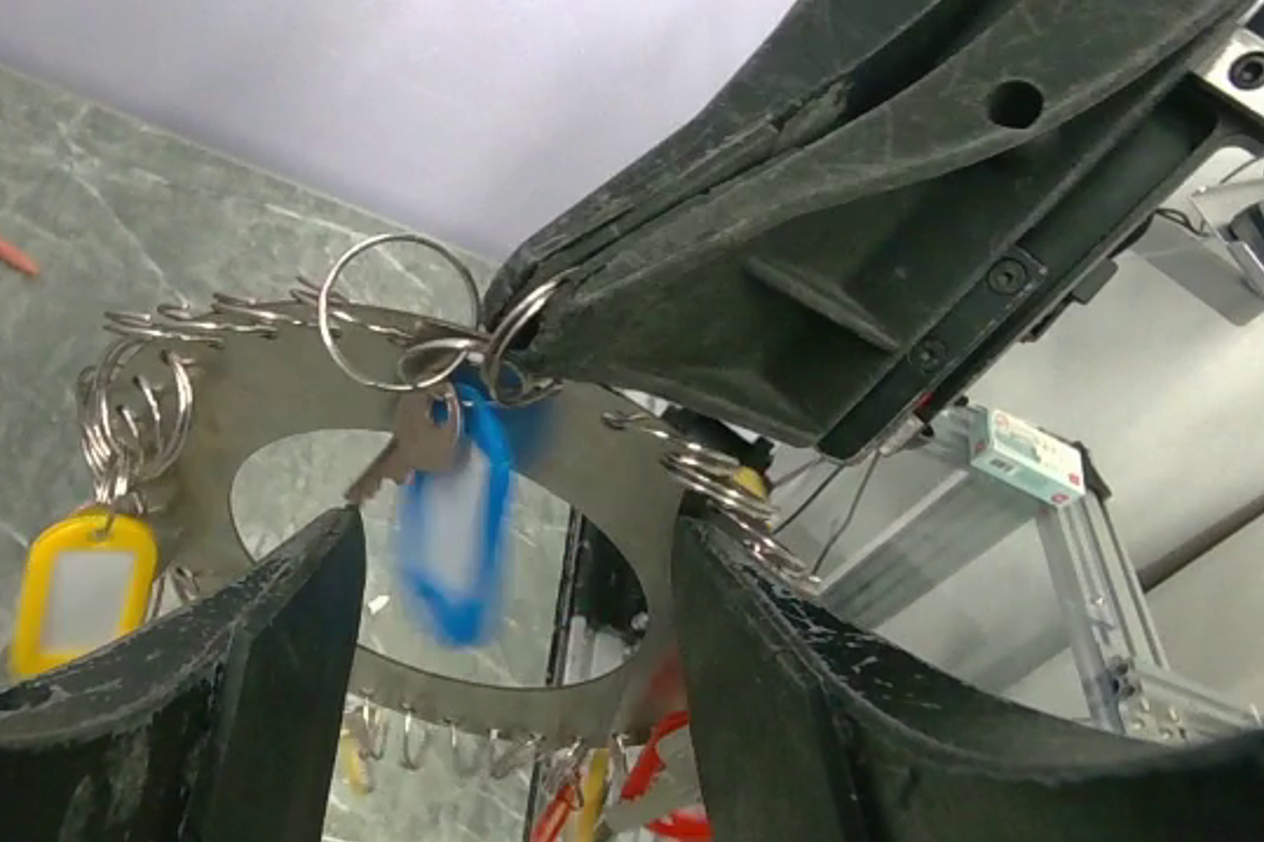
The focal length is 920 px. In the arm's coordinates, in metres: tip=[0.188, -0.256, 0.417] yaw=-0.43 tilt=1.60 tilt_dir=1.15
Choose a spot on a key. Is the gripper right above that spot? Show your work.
Key: at (425, 435)
Where the gripper would land: (533, 532)
Error right in the picture ≈ -0.021 m
Error up in the picture ≈ 0.003 m
Picture right, in the arm's axes = (cos(yaw), sin(yaw)) = (cos(-0.43), sin(-0.43)) = (0.909, -0.417)
Picture up, in the arm's axes = (-sin(yaw), cos(yaw)) = (0.417, 0.909)
Move = error right × picture right + error up × picture up = -0.021 × (0.909, -0.417) + 0.003 × (0.417, 0.909) = (-0.018, 0.011) m
Target = tip + move = (0.188, -0.256) + (-0.018, 0.011) = (0.170, -0.245) m
Distance to move = √((-0.018)² + 0.011²) = 0.021 m
Lined up (within 0.02 m)? 0.021 ≥ 0.02, so no
